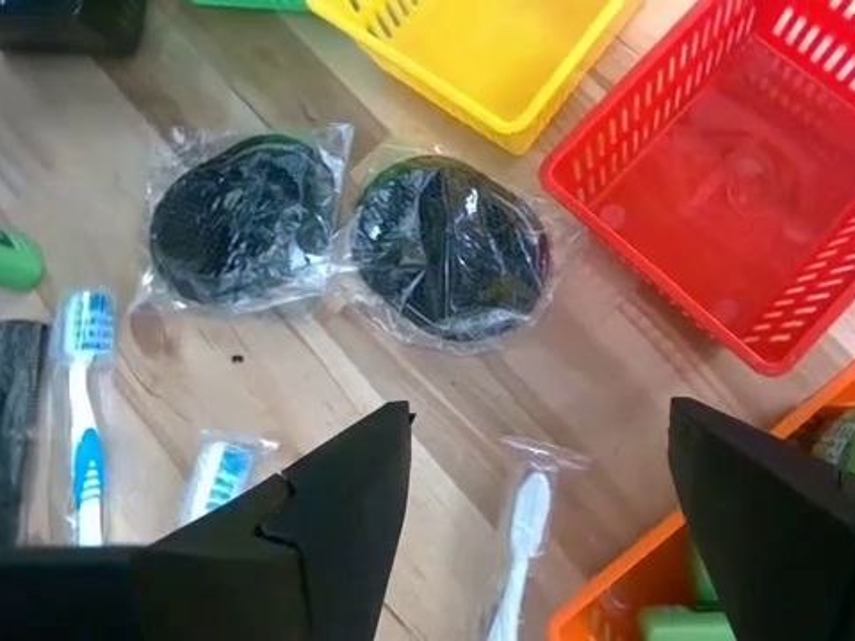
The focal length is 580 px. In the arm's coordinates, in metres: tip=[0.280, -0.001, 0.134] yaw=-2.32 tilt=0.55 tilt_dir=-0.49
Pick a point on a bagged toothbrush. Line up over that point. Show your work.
Bagged toothbrush: at (544, 460)
Where the gripper would land: (570, 421)
Error right in the image ≈ -0.012 m
Error up in the image ≈ -0.017 m
Image right, in the arm's axes = (cos(yaw), sin(yaw)) = (cos(-2.32), sin(-2.32)) = (-0.681, -0.732)
Image up, in the arm's axes = (-sin(yaw), cos(yaw)) = (0.732, -0.681)
Move = error right × image right + error up × image up = -0.012 × (-0.681, -0.732) + (-0.017) × (0.732, -0.681) = (-0.004, 0.020) m
Target = tip + move = (0.280, -0.001) + (-0.004, 0.020) = (0.276, 0.019) m
Length of the move = √((-0.004)² + 0.020²) = 0.02040 m
Lined up to begin with (within 0.02 m)? 0.02040 ≥ 0.02, so no
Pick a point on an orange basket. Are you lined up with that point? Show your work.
Orange basket: at (643, 581)
Where the gripper would land: (570, 421)
Error right in the image ≈ 0.028 m
Error up in the image ≈ -0.064 m
Image right, in the arm's axes = (cos(yaw), sin(yaw)) = (cos(-2.32), sin(-2.32)) = (-0.681, -0.732)
Image up, in the arm's axes = (-sin(yaw), cos(yaw)) = (0.732, -0.681)
Move = error right × image right + error up × image up = 0.028 × (-0.681, -0.732) + (-0.064) × (0.732, -0.681) = (-0.066, 0.023) m
Target = tip + move = (0.280, -0.001) + (-0.066, 0.023) = (0.214, 0.022) m
Length of the move = √((-0.066)² + 0.023²) = 0.070 m
Lined up (within 0.02 m)? 0.070 ≥ 0.02, so no
